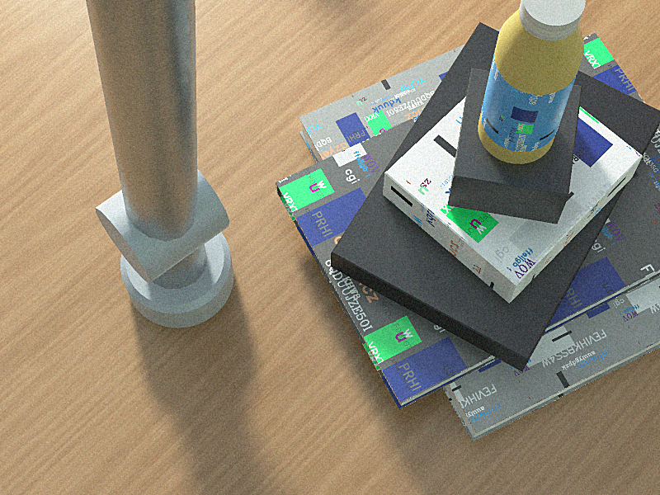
How far is the bottle located at [531, 79] from me, looking through this camera? -> about 63.1 centimetres
What's the length of the vector from point [101, 349] to the bottle located at [531, 79]? -> about 33.9 centimetres
depth from camera for point [96, 355] -> about 80.8 centimetres
If I'm looking through this camera, how far away is point [437, 150]? -> about 76.3 centimetres
closest to cam between point [68, 209] and point [454, 183]? -> point [454, 183]
